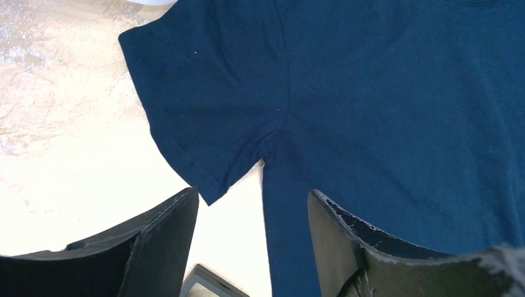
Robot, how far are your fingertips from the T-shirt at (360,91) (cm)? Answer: Measured from the fingertips, the T-shirt is 18.7 cm away.
